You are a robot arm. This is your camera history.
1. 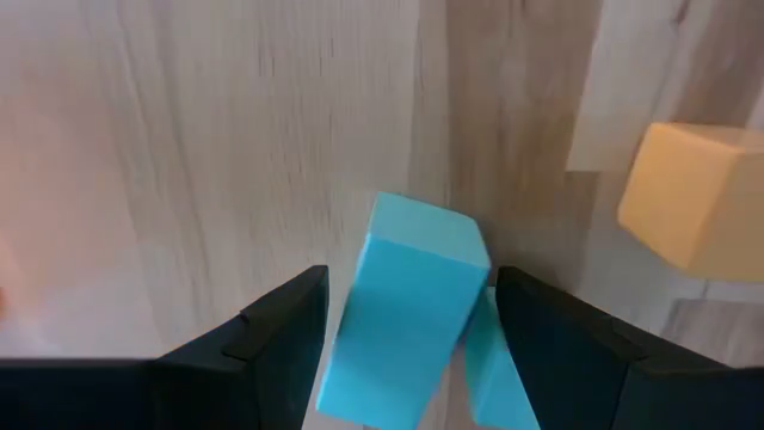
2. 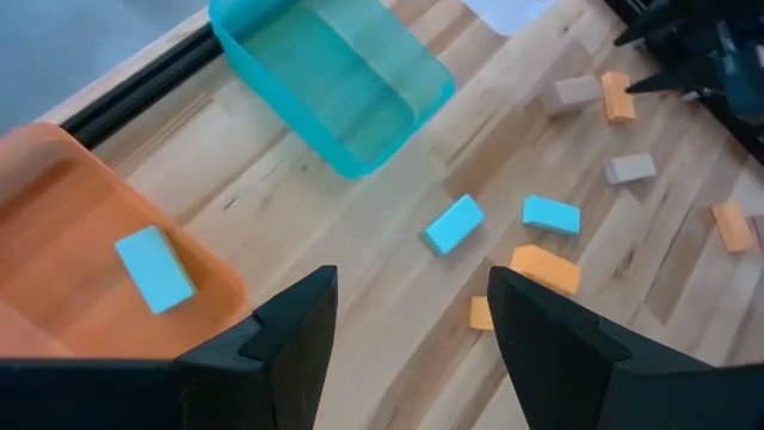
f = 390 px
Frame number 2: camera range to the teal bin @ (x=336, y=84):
0.383 meters
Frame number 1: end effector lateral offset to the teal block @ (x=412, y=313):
left by 0.003 meters
